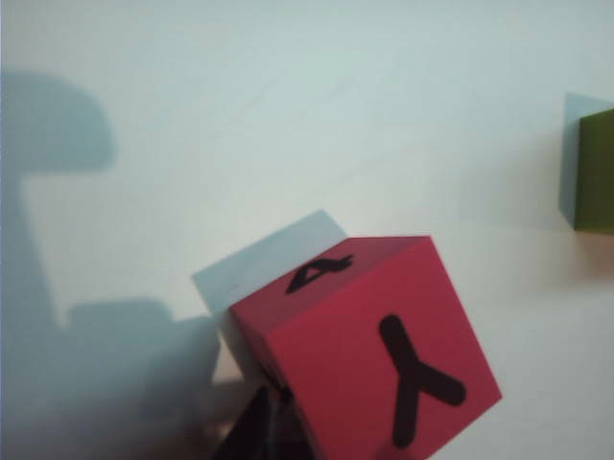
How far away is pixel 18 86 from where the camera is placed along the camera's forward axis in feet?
0.417

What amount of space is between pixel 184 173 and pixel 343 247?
5.8 centimetres

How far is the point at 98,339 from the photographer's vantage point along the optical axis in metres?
0.133

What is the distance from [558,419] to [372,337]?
0.137 metres

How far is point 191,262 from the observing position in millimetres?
142

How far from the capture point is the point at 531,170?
187mm

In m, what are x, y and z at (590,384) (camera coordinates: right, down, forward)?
(0.123, 0.069, 0.195)

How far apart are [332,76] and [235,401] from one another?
0.388ft

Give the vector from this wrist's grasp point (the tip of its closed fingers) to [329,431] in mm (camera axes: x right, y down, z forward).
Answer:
(13, 8, 5)

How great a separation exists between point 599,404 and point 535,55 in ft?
0.520

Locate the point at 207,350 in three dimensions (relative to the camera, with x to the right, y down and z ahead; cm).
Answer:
(-3.5, 3.9, 14.3)

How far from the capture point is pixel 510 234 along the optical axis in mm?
183

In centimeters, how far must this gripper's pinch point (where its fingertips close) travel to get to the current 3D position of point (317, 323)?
2.0

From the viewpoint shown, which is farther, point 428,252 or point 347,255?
point 347,255

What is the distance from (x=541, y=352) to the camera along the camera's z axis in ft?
0.613

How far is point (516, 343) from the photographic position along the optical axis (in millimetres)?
183

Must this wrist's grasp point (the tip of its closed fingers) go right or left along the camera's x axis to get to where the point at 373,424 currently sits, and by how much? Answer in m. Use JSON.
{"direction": "right", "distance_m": 0.023}

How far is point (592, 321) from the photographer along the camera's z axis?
0.197 metres

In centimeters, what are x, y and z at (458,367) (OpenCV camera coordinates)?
(3.6, 3.5, 11.2)

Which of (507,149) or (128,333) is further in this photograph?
(507,149)

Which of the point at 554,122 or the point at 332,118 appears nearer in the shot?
the point at 332,118

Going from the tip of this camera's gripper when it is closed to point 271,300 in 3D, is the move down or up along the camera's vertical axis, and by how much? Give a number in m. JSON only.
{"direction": "up", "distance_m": 0.018}

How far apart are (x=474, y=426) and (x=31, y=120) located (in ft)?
0.624

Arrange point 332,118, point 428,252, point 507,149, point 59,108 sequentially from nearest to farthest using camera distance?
point 428,252 < point 59,108 < point 332,118 < point 507,149

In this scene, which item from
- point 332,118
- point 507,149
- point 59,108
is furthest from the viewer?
point 507,149

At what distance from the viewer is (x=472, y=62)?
178 mm

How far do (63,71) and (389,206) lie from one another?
0.378ft
